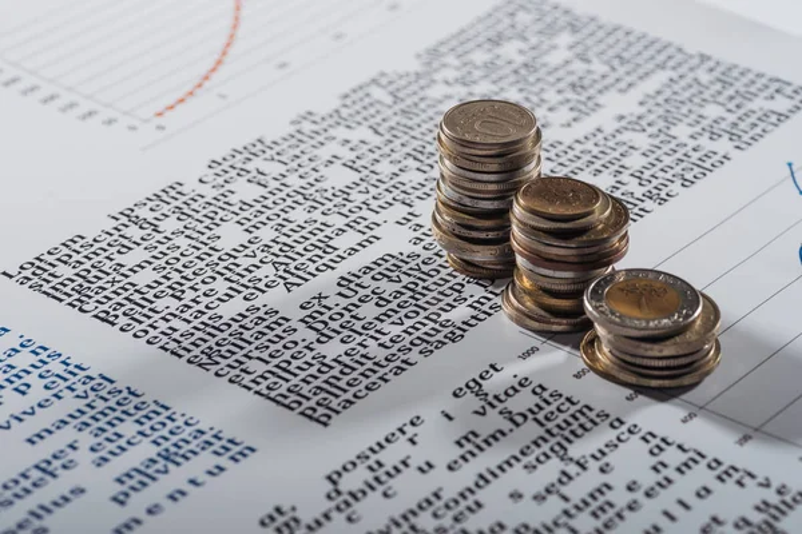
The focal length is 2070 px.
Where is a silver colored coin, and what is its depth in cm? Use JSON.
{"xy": [642, 303], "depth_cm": 40.6}
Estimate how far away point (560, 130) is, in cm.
51.1
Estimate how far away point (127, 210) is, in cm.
47.8
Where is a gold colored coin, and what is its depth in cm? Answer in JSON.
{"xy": [636, 379], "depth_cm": 41.0}
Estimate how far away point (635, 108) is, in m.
0.519
